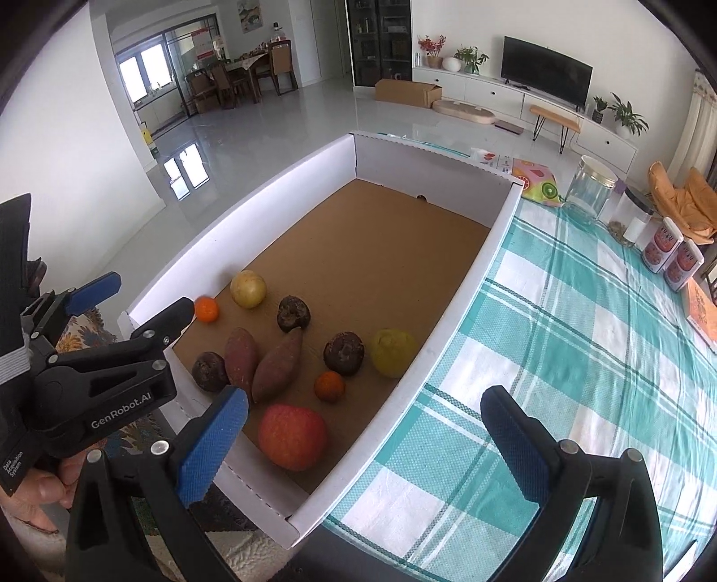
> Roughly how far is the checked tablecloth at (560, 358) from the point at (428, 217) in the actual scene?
Approximately 0.288 meters
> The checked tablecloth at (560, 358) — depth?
Approximately 0.281 meters
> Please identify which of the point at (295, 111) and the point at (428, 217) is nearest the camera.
The point at (428, 217)
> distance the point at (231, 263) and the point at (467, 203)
Approximately 0.365 meters
